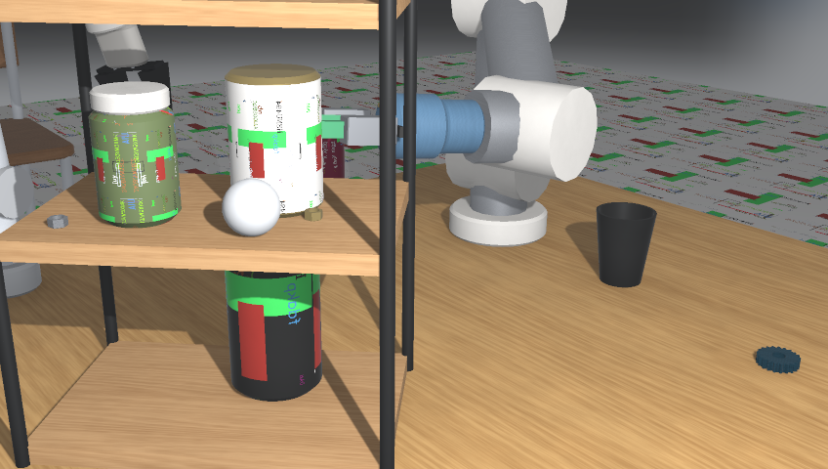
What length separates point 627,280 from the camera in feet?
3.567

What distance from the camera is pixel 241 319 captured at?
775mm

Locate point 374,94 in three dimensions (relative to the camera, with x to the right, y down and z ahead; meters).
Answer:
(-0.229, -0.812, 5.376)

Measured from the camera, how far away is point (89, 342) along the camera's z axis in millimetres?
940

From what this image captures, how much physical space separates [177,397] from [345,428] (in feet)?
0.515

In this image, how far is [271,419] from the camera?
772 millimetres

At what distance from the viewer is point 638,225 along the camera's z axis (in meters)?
1.056

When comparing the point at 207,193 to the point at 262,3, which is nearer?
the point at 262,3

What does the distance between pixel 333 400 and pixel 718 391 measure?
356 millimetres

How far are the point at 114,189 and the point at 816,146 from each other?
4.204 metres

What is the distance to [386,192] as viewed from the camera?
24.88 inches

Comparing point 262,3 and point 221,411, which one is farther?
point 221,411

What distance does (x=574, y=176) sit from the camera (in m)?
1.006

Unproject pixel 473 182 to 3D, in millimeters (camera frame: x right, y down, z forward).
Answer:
(78, -69, 1229)

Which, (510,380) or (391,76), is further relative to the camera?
(510,380)

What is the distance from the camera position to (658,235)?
1.264 metres

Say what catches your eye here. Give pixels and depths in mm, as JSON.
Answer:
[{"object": "nut", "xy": [58, 221], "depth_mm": 697}, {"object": "ball", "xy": [251, 207], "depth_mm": 662}]

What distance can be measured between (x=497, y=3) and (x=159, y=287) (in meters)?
0.523
